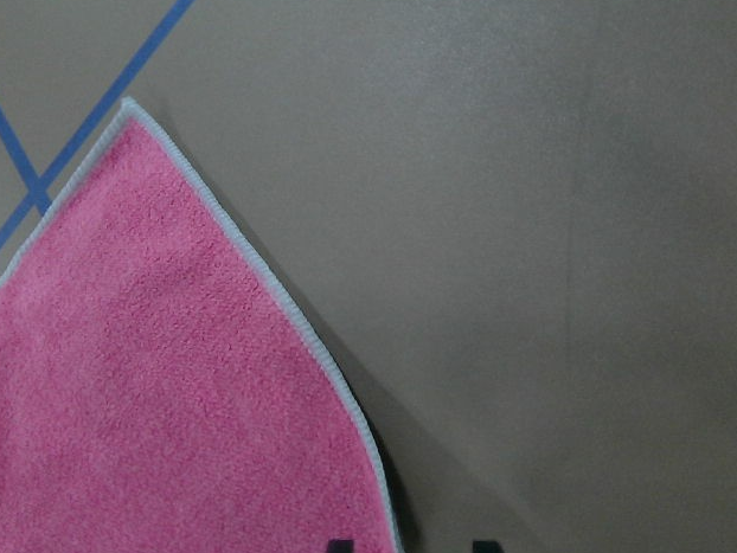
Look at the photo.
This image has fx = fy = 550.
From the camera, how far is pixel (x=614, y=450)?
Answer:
0.163m
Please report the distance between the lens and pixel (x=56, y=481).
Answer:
0.252m
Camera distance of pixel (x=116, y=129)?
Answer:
0.267m
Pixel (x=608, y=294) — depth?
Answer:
0.169m
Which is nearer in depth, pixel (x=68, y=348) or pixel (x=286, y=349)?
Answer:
pixel (x=286, y=349)
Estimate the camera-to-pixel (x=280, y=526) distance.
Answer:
0.199m
